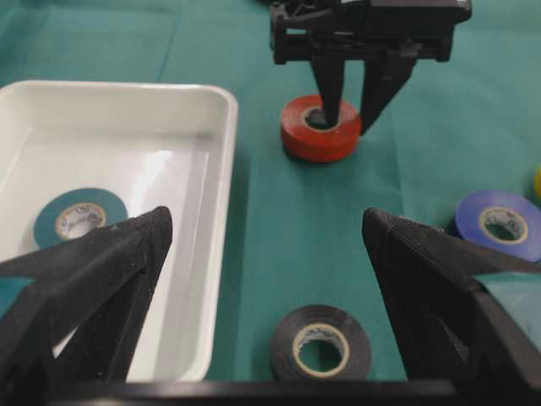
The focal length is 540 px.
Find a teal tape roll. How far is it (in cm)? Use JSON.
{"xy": [81, 211], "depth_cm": 43.4}
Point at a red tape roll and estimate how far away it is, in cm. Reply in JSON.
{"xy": [310, 144], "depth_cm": 47.9}
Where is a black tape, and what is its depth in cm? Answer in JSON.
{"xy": [314, 320], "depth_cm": 37.2}
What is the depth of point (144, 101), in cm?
50.2
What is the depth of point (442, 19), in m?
0.368
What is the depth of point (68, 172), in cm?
48.2
